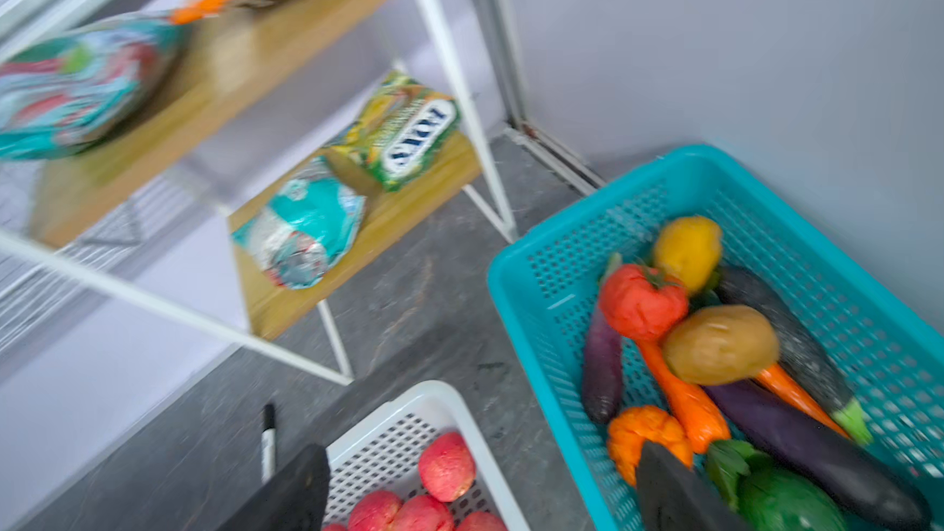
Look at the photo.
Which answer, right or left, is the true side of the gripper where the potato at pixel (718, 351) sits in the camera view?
right
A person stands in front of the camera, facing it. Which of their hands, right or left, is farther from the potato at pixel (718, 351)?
right
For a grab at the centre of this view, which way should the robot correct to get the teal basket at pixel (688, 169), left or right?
right
